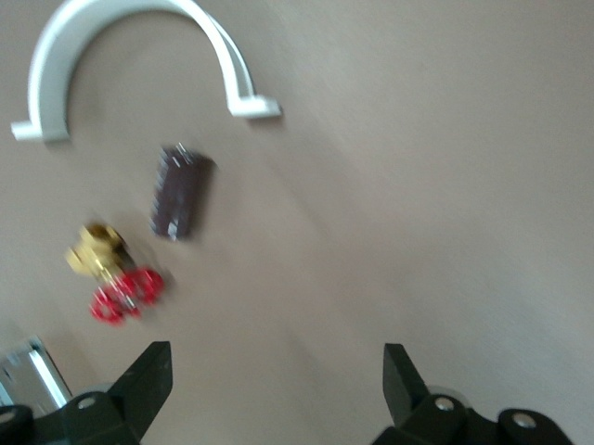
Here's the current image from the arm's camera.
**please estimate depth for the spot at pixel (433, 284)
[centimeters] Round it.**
24cm

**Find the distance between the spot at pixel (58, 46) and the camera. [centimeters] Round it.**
25cm

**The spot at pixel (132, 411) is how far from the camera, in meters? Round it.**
0.12m

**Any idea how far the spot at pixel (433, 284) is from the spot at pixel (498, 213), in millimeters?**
61mm

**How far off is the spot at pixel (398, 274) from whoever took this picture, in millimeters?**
245mm

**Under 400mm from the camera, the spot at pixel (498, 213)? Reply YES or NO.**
YES

